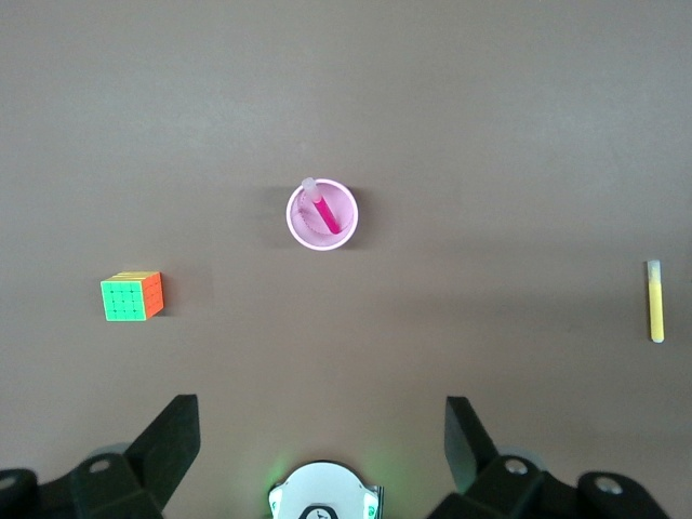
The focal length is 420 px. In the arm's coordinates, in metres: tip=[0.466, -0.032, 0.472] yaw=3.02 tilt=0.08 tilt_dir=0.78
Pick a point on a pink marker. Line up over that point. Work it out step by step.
Pink marker: at (310, 188)
Spot straight below the gripper: (357, 258)
Error right in the picture ≈ -0.053 m
Error up in the picture ≈ 0.102 m
Picture right, in the arm's axes = (cos(yaw), sin(yaw)) = (cos(3.02), sin(3.02)) = (-0.993, 0.121)
Picture up, in the arm's axes = (-sin(yaw), cos(yaw)) = (-0.121, -0.993)
Move = error right × picture right + error up × picture up = -0.053 × (-0.993, 0.121) + 0.102 × (-0.121, -0.993) = (0.040, -0.108) m
Target = tip + move = (0.466, -0.032) + (0.040, -0.108) = (0.506, -0.140) m
Distance to move = √(0.040² + (-0.108)²) = 0.115 m
Lined up to begin with (within 0.02 m)? 0.115 ≥ 0.02, so no
